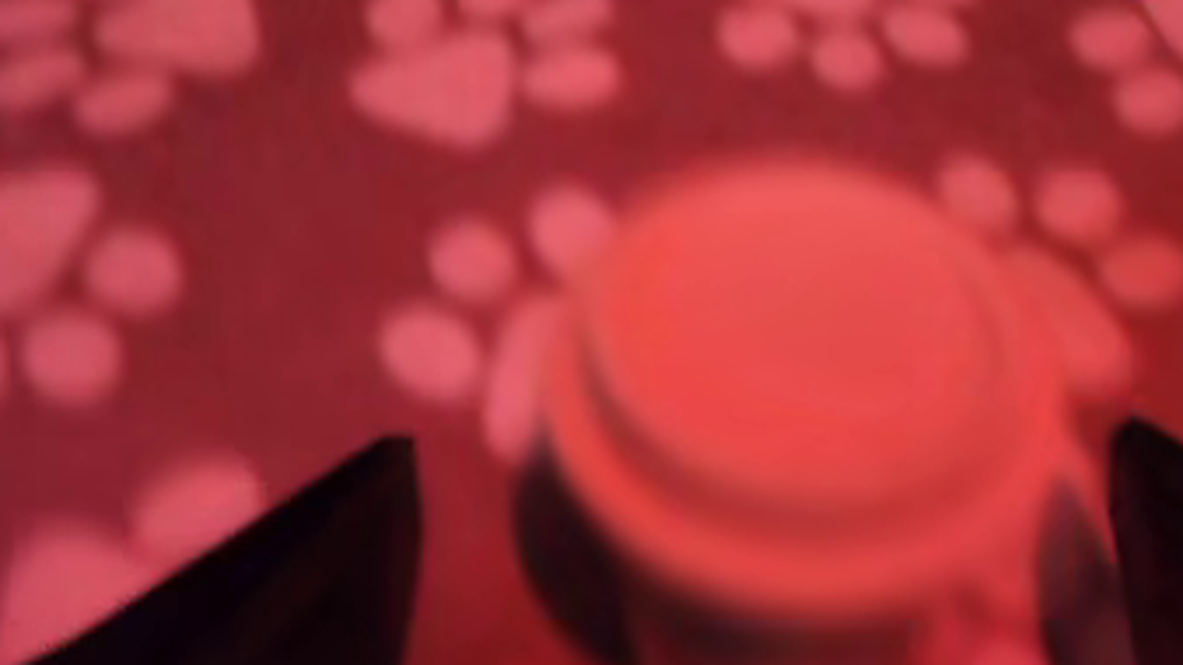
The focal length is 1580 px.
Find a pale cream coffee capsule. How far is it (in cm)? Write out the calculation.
Pixel: (803, 393)
Opposite edges: (657, 195), (936, 593)
Apparent span = sqrt((936 - 657)^2 + (593 - 195)^2) = 486 px
Actual span: about 3.4 cm
Depth = focal length * actual span / apparent span = 1580 * 3.4 / 486 = 11.1 cm
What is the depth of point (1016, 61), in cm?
18.9
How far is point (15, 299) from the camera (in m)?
0.158
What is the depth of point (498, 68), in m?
0.185
